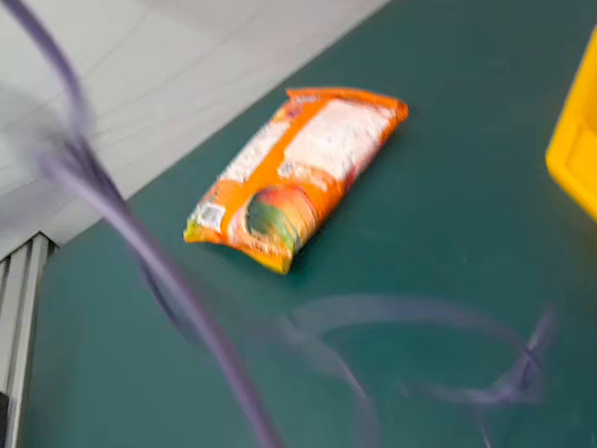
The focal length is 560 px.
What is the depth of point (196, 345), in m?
0.389
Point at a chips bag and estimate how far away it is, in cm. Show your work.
Pixel: (280, 187)
Opposite edges: (234, 248), (355, 90)
Span in the image = √((355 − 234)² + (248 − 90)²) = 199 px
Real span ≈ 15.5 cm
Depth = focal length × real span ÷ span in the image = 560 × 15.5 ÷ 199 = 43.6 cm
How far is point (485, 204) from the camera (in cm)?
34.8
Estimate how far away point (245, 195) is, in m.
0.420
